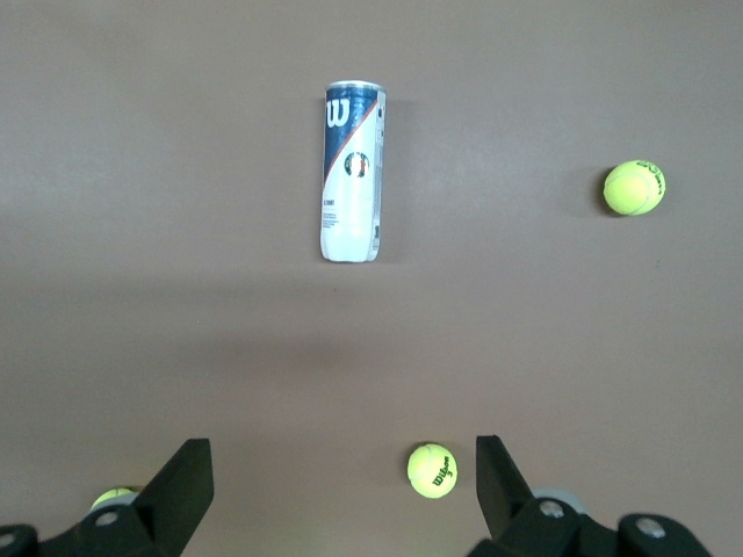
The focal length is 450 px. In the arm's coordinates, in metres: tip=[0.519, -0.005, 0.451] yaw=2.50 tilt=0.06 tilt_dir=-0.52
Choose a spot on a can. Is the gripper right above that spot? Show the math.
Can: pixel (354, 103)
Where the gripper would land: (382, 282)
Offset right in the picture ≈ -0.028 m
Offset up in the picture ≈ 0.218 m
Picture right, in the arm's axes = (cos(yaw), sin(yaw)) = (cos(2.50), sin(2.50)) = (-0.801, 0.598)
Picture up, in the arm's axes = (-sin(yaw), cos(yaw)) = (-0.598, -0.801)
Move = offset right * picture right + offset up * picture up = -0.028 * (-0.801, 0.598) + 0.218 * (-0.598, -0.801) = (-0.108, -0.191) m
New position = tip + move = (0.519, -0.005) + (-0.108, -0.191) = (0.411, -0.196) m
Length of the move = sqrt((-0.108)^2 + (-0.191)^2) = 0.219 m
Lined up (within 0.02 m)? 0.219 >= 0.02, so no
